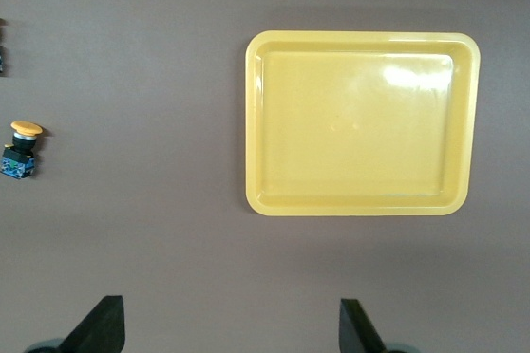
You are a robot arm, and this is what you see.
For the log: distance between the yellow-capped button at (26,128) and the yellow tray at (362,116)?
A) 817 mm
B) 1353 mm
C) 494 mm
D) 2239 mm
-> C
